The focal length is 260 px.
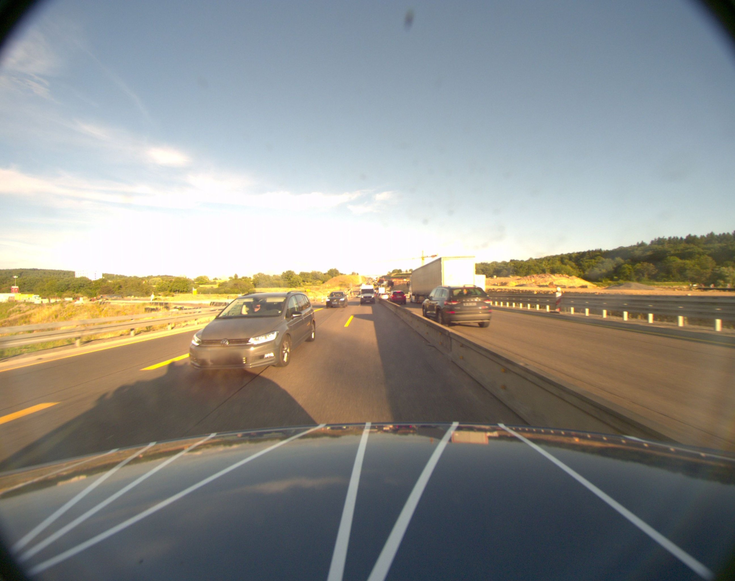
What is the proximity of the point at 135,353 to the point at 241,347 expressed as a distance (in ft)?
20.6

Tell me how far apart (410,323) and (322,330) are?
12.8ft

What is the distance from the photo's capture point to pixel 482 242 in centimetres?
1784

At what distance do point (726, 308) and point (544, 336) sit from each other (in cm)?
515

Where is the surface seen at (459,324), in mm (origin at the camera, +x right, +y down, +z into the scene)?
(2655, 909, 7593)

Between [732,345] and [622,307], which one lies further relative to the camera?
[622,307]

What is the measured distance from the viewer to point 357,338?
9117 mm

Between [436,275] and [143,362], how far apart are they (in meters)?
18.6

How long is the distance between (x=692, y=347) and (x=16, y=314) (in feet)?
389

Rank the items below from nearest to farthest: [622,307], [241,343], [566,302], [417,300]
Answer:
[241,343]
[622,307]
[566,302]
[417,300]

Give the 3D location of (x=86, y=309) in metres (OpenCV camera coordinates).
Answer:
(-67.90, 3.86, 62.05)

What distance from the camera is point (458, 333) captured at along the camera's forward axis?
7845mm

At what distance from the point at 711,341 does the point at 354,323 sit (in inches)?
466

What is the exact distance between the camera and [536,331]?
938 cm

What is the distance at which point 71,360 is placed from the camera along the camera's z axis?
7.56 meters

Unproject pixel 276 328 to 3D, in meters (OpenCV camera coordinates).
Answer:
(-1.93, 0.74, 5.42)

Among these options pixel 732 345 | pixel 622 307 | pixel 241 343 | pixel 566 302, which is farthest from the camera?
pixel 566 302

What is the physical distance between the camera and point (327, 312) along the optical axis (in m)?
21.6

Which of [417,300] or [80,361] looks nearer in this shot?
[80,361]

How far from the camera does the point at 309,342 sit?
7.95 m

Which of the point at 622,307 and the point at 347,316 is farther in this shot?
the point at 347,316

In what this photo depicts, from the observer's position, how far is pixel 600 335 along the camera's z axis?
8396 mm

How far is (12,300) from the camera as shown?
77.1 metres
